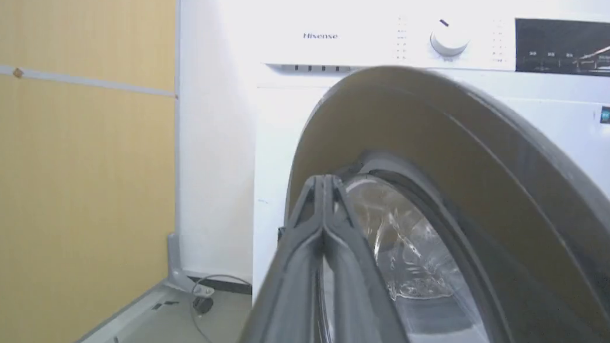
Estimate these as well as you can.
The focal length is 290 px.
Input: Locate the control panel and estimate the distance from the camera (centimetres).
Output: (564, 45), 37.2 cm
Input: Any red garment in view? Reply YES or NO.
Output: NO.
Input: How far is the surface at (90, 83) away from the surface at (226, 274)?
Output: 80.8 cm.
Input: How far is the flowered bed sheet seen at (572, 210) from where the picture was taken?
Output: I can't tell, because I don't see any flowered bed sheet.
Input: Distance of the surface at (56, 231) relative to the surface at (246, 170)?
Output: 55.1 cm.
